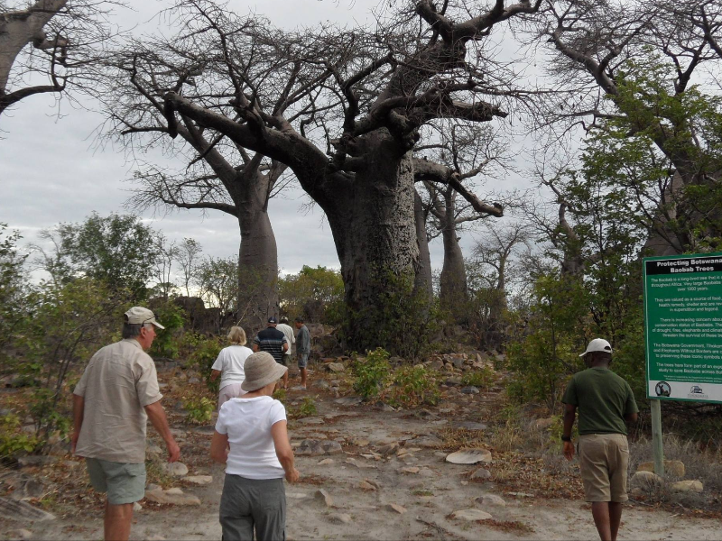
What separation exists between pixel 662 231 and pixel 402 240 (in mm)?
5794

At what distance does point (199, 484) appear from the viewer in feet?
16.7

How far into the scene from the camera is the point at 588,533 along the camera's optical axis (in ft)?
14.0

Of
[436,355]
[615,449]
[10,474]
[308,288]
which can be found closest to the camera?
[615,449]

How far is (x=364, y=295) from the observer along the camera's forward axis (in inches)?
487

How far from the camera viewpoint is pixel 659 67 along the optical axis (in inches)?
285

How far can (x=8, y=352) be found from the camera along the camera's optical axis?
16.7ft

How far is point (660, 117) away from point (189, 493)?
5.87m

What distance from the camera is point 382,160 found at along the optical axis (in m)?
12.3

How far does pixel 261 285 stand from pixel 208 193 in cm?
467

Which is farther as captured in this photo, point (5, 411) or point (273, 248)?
point (273, 248)

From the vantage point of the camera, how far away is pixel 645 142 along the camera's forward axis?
6.76 meters

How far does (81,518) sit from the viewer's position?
423cm

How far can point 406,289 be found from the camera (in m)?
12.0

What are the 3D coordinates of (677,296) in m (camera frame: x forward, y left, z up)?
(5.32, -2.49, -0.20)

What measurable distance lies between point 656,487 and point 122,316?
4388 millimetres

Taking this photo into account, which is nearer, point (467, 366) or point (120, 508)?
point (120, 508)

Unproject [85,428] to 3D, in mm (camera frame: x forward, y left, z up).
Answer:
(3421, 1387, -797)

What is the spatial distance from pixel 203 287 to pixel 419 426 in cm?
847

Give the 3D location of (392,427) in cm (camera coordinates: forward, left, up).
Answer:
(753, -35, -175)

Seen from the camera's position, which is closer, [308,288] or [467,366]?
[467,366]

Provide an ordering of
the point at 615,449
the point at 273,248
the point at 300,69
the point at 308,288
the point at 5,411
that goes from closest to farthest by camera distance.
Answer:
the point at 615,449 < the point at 5,411 < the point at 300,69 < the point at 273,248 < the point at 308,288

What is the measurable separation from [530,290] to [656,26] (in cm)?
592
